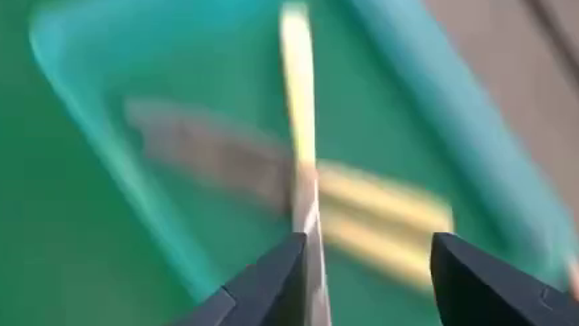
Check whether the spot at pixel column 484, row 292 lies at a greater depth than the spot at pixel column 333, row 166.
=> No
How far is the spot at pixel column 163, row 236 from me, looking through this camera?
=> About 26.8cm.
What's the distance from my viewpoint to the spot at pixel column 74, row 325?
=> The depth is 25.1cm.
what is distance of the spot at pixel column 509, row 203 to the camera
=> I'd estimate 26.1cm.
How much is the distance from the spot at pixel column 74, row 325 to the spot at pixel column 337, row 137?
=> About 19.1cm, straight-line.
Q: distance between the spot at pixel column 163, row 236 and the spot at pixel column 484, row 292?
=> I get 22.4cm.
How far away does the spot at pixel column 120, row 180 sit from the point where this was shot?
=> Estimated at 27.2cm.
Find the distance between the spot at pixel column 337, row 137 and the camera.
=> Looks like 29.1cm.
